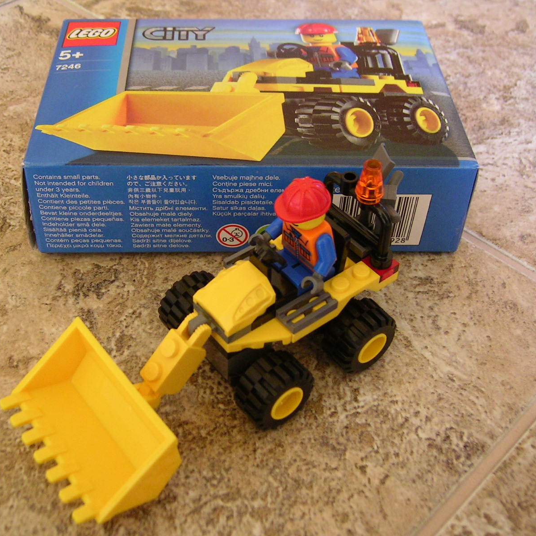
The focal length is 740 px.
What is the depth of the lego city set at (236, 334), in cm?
19.8
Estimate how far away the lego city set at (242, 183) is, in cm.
27.2
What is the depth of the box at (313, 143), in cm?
27.2
